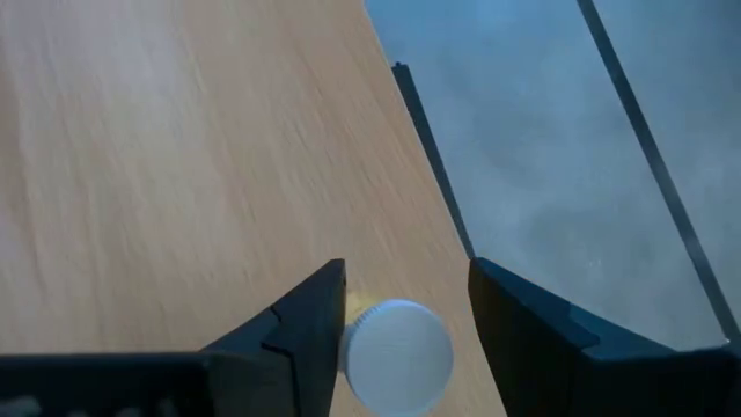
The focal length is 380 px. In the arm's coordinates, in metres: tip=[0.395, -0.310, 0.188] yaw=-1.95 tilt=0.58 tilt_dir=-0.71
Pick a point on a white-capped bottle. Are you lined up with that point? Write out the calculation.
White-capped bottle: pixel (398, 356)
Spot straight below the gripper: (380, 274)
Gap right in the picture ≈ -0.011 m, after correcting for the viewing angle (in raw pixels, the point is right of the landing spot)
Gap up in the picture ≈ -0.019 m
Picture right, in the arm's axes = (cos(yaw), sin(yaw)) = (cos(-1.95), sin(-1.95)) = (-0.370, -0.929)
Picture up, in the arm's axes = (-sin(yaw), cos(yaw)) = (0.929, -0.370)
Move = gap right × picture right + gap up × picture up = -0.011 × (-0.370, -0.929) + (-0.019) × (0.929, -0.370) = (-0.014, 0.017) m
Target = tip + move = (0.395, -0.310) + (-0.014, 0.017) = (0.381, -0.293) m
Distance to move = √((-0.014)² + 0.017²) = 0.022 m
Lined up (within 0.02 m)? 0.022 ≥ 0.02, so no
